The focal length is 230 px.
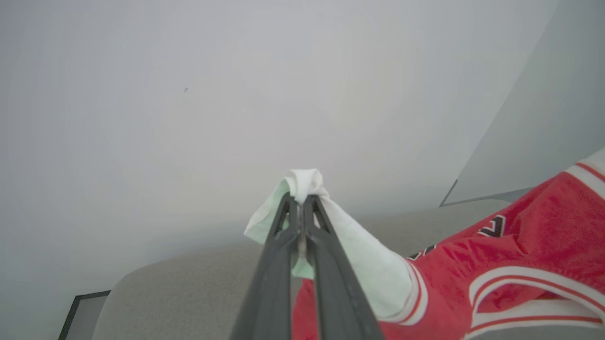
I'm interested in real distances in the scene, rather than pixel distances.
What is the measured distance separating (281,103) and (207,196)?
305mm

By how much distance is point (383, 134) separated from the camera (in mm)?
537

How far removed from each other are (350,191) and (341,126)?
0.218m

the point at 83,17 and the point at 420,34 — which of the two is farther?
the point at 420,34

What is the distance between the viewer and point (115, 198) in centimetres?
53.5

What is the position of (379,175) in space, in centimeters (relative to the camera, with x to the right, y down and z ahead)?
(21.1, 2.7, 62.6)

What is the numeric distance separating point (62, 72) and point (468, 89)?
772mm

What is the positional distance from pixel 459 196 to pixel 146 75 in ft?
2.926

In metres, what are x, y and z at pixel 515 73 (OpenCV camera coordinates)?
(0.475, -0.206, 0.488)

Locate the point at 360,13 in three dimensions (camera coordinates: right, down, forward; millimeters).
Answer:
(97, -251, 373)

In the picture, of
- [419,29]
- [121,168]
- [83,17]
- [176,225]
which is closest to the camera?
[83,17]

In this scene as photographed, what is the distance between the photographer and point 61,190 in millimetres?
498

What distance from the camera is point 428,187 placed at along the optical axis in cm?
69.3

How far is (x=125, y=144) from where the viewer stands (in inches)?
17.86

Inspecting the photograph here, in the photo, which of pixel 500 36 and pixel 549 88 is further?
pixel 549 88

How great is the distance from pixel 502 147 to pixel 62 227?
3.942 ft

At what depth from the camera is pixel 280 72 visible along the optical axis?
0.411 meters

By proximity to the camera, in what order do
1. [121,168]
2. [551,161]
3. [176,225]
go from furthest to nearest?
[551,161] → [176,225] → [121,168]

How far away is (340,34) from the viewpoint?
1.275ft

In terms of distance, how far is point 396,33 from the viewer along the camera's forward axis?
0.401 meters

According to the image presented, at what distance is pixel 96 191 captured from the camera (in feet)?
1.684

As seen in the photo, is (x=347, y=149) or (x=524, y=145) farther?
(x=524, y=145)

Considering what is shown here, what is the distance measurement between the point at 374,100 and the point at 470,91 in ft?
0.739
